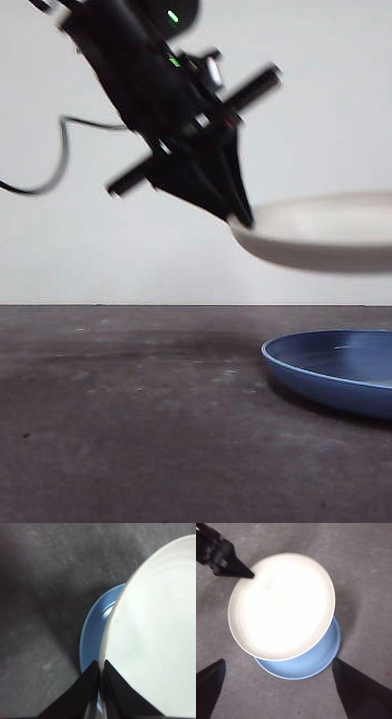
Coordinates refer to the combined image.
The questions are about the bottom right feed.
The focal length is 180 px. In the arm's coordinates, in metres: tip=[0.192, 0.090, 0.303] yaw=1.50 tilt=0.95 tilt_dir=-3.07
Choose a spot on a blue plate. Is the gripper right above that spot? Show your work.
Blue plate: pixel (308, 662)
Where the gripper would land: (305, 712)
Error right in the image ~ 0.013 m
Error up in the image ~ 0.095 m
Image right, in the arm's axes = (cos(yaw), sin(yaw)) = (cos(1.50), sin(1.50)) = (0.071, 0.997)
Image up, in the arm's axes = (-sin(yaw), cos(yaw)) = (-0.997, 0.071)
Move = error right * image right + error up * image up = 0.013 * (0.071, 0.997) + 0.095 * (-0.997, 0.071) = (-0.094, 0.020) m
Goal = tip + move = (0.192, 0.090) + (-0.094, 0.020) = (0.098, 0.110) m
Length of the move = sqrt((-0.094)**2 + 0.020**2) = 0.096 m
Lined up (within 0.02 m)? 0.096 >= 0.02, so no
